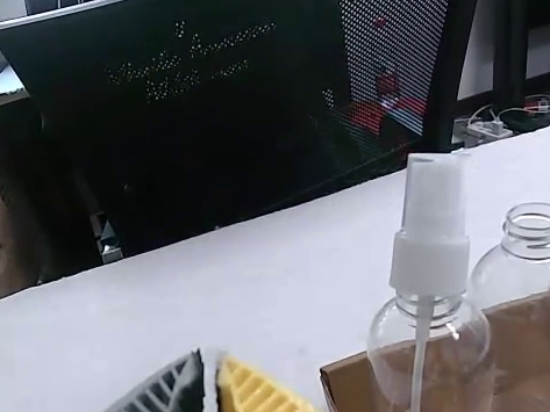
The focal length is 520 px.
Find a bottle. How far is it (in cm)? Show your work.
Location: (428, 341)
Opposite edges: (368, 343), (488, 329)
Span in pixels = √((488 - 368)² + (343 - 329)²) = 121 px
Physical span ≈ 4.0 cm
Depth = focal length × physical span / span in pixels = 520 × 4.0 / 121 = 17.2 cm
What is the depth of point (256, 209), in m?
0.705
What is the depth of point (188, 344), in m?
0.355
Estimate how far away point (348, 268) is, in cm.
38.0
